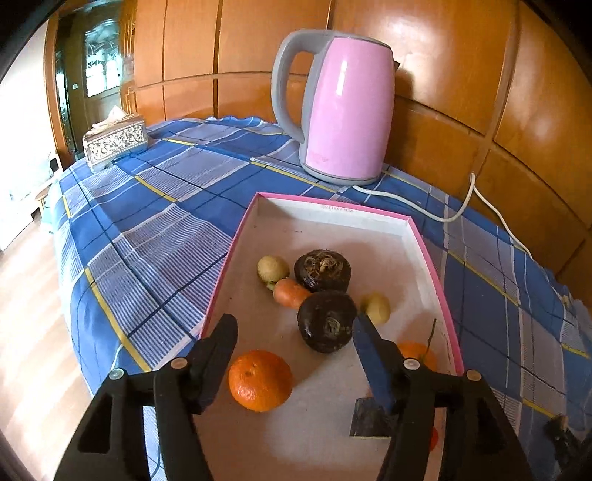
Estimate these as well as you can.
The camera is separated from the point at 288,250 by 22.3cm.
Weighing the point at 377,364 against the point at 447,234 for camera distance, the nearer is the point at 377,364.
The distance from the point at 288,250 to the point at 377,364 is 16.0cm.
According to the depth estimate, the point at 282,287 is 16.9cm from the camera.
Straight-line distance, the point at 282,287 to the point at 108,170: 49.8cm.
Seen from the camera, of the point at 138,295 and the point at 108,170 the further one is the point at 108,170.
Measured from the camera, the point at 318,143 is 30.1cm away.
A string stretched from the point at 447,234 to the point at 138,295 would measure 39.2cm.
